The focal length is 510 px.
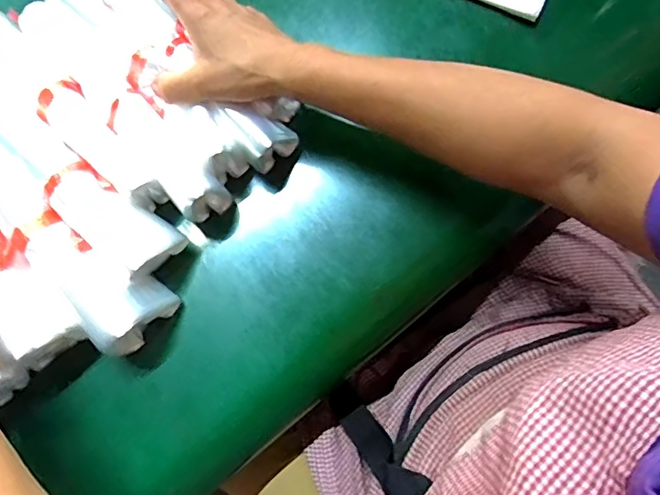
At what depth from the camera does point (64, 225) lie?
1.168ft

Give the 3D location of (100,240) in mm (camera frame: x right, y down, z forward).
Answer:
(-161, -5, 350)

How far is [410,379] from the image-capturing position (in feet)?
1.677

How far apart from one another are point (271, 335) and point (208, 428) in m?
0.084

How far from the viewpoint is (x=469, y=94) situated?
1.050 ft

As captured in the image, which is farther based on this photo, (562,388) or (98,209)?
(98,209)

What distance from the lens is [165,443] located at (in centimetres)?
38.6

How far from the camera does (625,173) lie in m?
0.293

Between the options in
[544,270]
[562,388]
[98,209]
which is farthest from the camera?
[544,270]

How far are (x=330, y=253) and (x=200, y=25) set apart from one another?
0.642 feet

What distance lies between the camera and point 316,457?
490mm

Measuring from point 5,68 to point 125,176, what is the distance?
128 millimetres

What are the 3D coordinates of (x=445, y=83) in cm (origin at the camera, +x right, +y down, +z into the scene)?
(7.3, -10.5, 32.3)

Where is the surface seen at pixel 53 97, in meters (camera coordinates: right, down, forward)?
(-0.208, -0.113, 0.370)

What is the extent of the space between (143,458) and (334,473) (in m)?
0.179

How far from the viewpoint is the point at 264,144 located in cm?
37.4

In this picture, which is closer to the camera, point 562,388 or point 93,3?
point 562,388

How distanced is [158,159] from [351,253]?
6.50 inches

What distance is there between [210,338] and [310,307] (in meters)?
0.081

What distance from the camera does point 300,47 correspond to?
0.342 meters

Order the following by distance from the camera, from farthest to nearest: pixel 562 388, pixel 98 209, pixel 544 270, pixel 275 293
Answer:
pixel 544 270
pixel 275 293
pixel 98 209
pixel 562 388

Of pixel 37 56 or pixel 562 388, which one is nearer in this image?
pixel 562 388

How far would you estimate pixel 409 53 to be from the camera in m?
0.441
